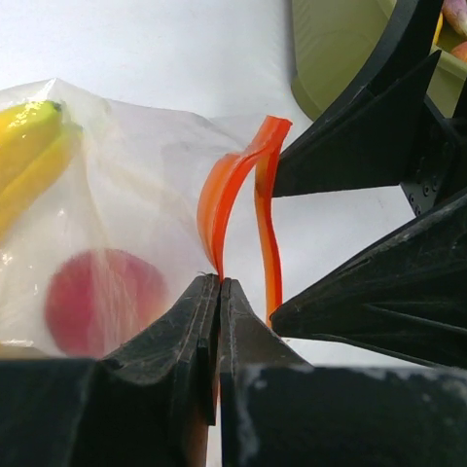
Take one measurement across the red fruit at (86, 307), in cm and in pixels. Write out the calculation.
Real size ≈ 9.2 cm
Edges: (50, 332), (151, 265)
Apparent size = √((151 − 50)² + (332 − 265)²) = 121 px
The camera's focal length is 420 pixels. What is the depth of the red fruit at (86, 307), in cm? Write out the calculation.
Depth = focal length × real size / apparent size = 420 × 9.2 / 121 = 31.9 cm
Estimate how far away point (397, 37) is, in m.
0.180
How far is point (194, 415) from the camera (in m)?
0.083
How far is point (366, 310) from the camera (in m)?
0.157
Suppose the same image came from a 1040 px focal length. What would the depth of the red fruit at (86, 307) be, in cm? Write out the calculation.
Depth = focal length × real size / apparent size = 1040 × 9.2 / 121 = 79.1 cm
